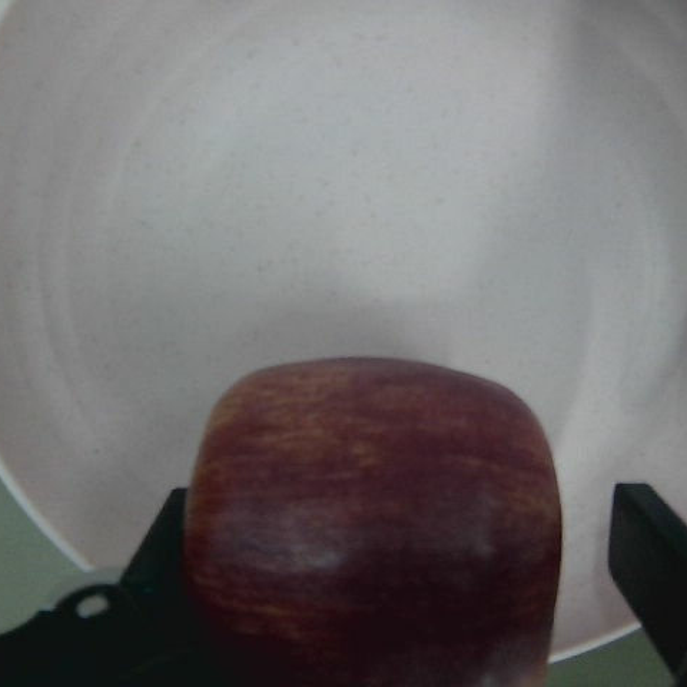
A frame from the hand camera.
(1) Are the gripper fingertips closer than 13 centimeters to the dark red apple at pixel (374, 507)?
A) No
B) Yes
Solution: B
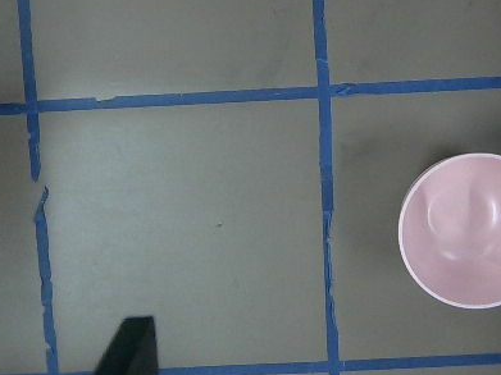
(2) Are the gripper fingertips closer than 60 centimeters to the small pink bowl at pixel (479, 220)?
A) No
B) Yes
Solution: B
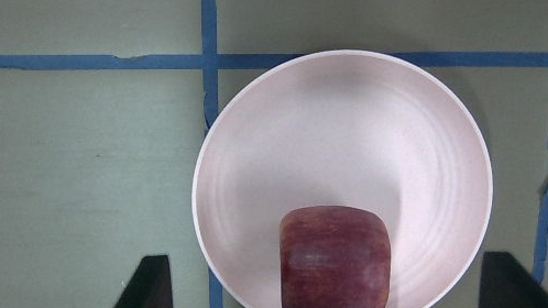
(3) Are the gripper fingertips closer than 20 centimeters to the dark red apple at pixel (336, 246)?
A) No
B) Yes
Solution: B
